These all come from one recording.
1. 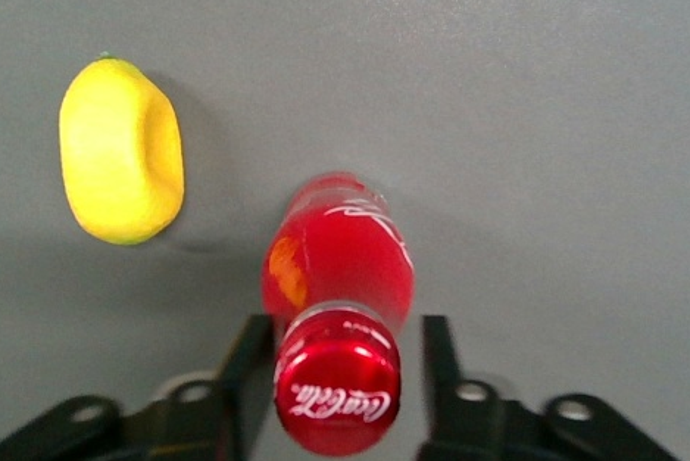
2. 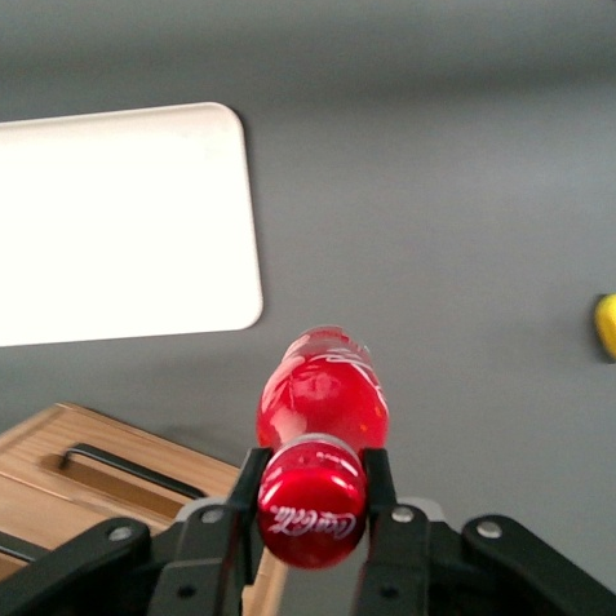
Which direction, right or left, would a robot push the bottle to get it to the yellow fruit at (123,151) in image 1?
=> Left
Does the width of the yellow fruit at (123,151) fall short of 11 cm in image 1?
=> Yes
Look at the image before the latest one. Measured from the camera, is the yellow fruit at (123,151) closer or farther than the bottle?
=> Farther
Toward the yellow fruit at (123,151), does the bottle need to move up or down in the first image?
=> Up
